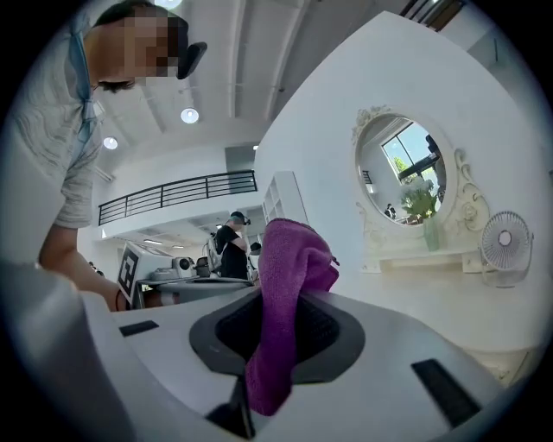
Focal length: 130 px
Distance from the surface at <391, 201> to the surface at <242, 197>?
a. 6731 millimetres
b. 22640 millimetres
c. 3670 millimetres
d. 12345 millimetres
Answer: c
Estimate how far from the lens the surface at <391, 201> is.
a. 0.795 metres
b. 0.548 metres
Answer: b
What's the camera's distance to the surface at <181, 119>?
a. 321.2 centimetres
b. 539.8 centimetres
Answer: a
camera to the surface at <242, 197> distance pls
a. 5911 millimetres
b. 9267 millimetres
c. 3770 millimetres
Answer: c
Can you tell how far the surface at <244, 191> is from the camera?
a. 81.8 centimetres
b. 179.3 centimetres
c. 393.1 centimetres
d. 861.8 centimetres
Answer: c
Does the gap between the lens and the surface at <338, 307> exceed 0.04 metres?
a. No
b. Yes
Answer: b
